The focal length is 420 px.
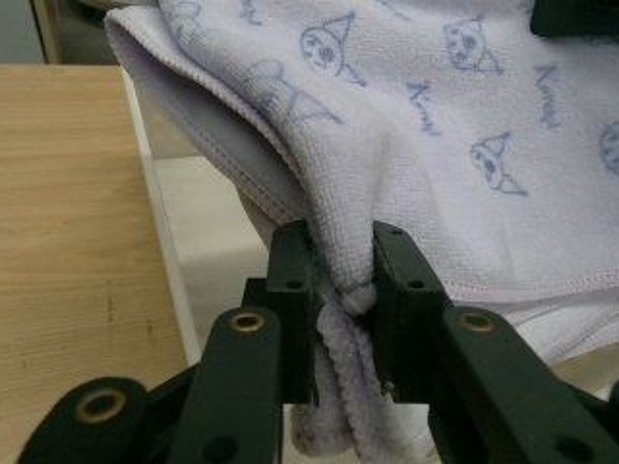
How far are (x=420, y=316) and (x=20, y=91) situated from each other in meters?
0.415

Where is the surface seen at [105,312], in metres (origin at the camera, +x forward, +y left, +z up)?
(0.240, 0.119, -0.047)

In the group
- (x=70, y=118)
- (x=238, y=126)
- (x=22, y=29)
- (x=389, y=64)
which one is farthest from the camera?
(x=22, y=29)

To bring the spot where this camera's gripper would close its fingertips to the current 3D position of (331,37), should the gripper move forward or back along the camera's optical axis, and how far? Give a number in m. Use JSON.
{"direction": "forward", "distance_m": 0.045}

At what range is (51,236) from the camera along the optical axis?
0.265 metres

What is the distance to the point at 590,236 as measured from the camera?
17.2 cm

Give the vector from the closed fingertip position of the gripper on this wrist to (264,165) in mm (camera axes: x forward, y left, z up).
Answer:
(1, 18, 26)

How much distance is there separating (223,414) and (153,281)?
0.228 metres

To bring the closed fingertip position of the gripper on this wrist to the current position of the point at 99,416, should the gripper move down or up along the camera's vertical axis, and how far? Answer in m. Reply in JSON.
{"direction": "down", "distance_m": 0.017}

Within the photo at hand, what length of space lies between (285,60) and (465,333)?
0.278ft

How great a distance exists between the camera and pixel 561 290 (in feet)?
0.530

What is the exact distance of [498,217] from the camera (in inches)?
6.56

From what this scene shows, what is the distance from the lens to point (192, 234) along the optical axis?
0.954 feet

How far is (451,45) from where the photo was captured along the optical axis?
17.3 centimetres

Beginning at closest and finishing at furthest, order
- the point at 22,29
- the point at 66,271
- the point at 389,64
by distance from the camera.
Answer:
1. the point at 389,64
2. the point at 66,271
3. the point at 22,29

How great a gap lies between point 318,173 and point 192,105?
47 mm

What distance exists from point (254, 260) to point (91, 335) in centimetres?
10.9

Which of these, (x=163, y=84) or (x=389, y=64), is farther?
(x=389, y=64)

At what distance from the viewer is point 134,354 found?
0.747 feet

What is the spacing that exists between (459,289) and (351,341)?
0.196 feet

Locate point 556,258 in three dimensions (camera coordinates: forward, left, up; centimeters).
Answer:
(16.7, -9.7, -1.0)

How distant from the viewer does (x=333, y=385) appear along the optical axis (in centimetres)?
9.8

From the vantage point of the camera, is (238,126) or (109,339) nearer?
(238,126)

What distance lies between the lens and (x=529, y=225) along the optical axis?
170 mm

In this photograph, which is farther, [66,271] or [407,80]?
[66,271]

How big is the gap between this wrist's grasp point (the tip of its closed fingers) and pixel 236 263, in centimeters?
17.8

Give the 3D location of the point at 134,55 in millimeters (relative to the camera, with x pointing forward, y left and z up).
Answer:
(120, 51, 52)
